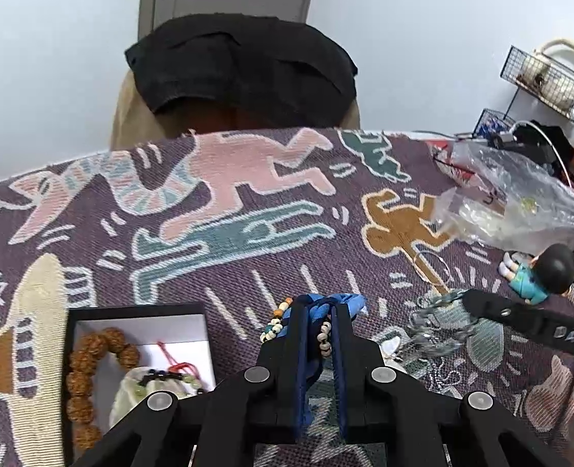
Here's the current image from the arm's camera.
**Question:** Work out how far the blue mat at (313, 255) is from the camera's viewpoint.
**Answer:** I'd need a view that shows the blue mat, and this one doesn't.

**Question:** Pixel (280, 146) farther than pixel (431, 293) by?
**Answer:** Depth difference is 11.5 centimetres.

**Question:** Point to the purple cloth, then give the depth in cm.
**Answer:** (222, 285), 28.3 centimetres

**Question:** Where in the image can you see a black garment?
**Answer:** (238, 70)

